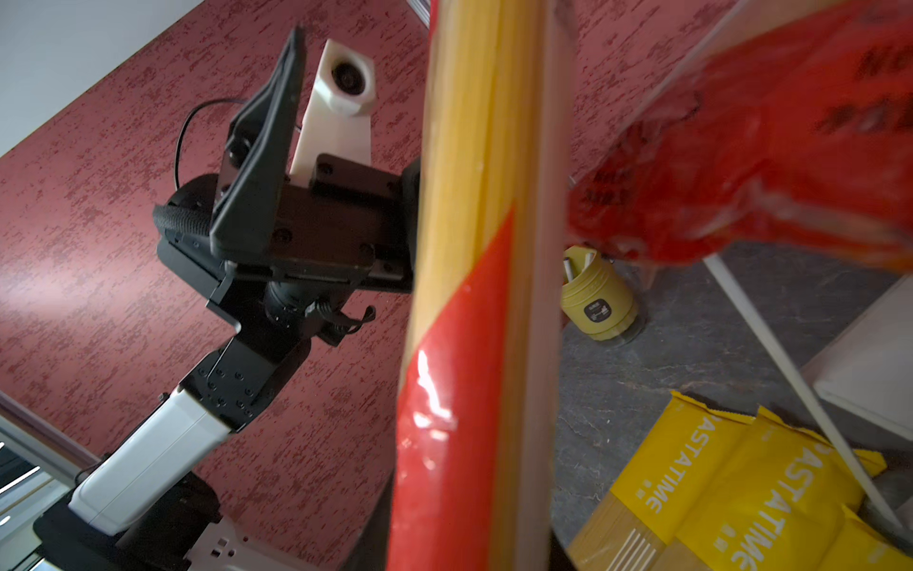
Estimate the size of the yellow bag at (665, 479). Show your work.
Actual size ≈ 13.9 cm
Opposite edges: (640, 519), (710, 409)
Size in the image = sqrt((710 - 640)^2 + (519 - 409)^2) = 130 px
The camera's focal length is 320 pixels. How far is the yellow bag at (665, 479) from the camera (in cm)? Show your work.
Depth = focal length * actual size / size in the image = 320 * 13.9 / 130 = 34.2 cm
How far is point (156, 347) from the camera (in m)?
0.579
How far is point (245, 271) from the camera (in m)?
0.153
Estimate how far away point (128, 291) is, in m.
0.567
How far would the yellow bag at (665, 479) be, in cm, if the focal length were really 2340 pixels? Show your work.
Depth = focal length * actual size / size in the image = 2340 * 13.9 / 130 = 250.2 cm
